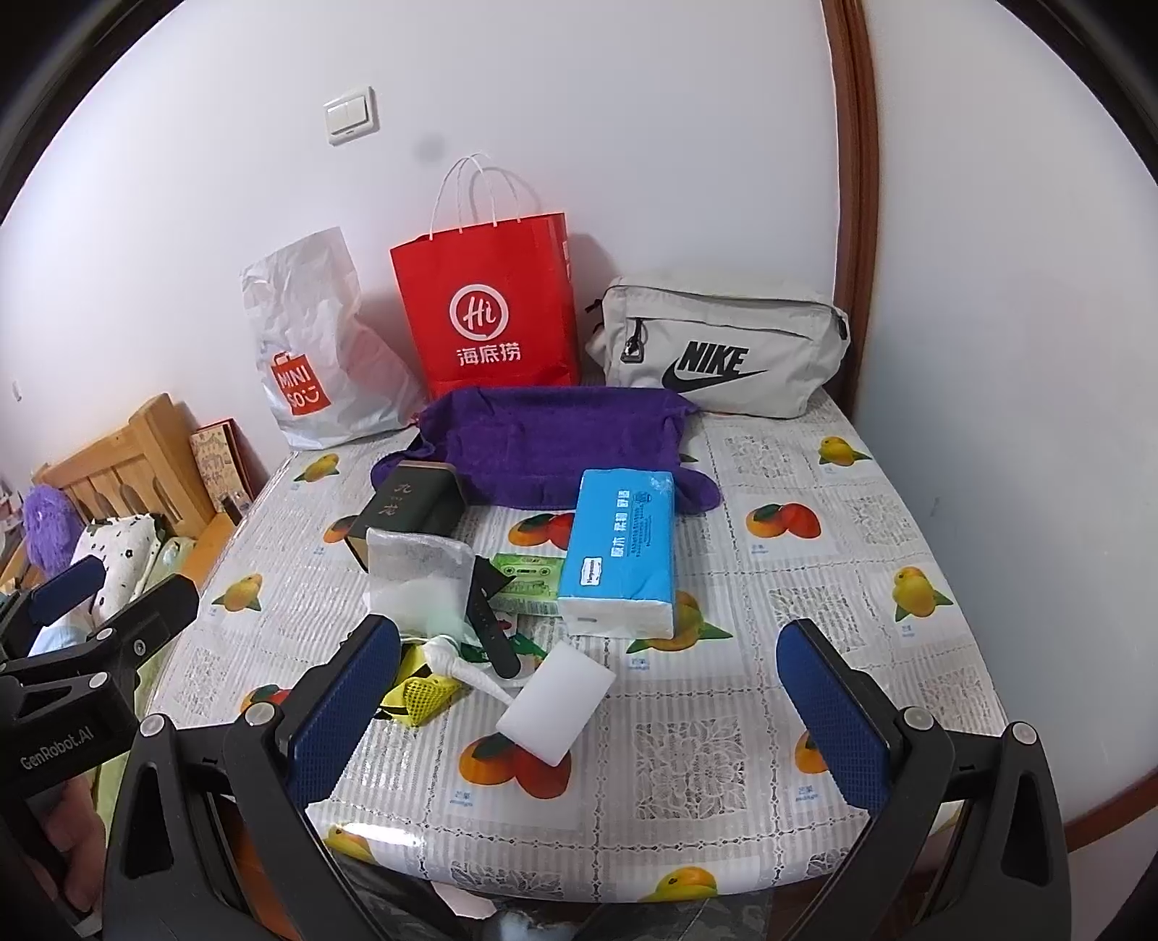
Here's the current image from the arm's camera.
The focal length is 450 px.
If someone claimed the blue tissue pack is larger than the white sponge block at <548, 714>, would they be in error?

no

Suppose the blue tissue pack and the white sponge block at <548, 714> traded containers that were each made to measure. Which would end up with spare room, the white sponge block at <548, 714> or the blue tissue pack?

the white sponge block

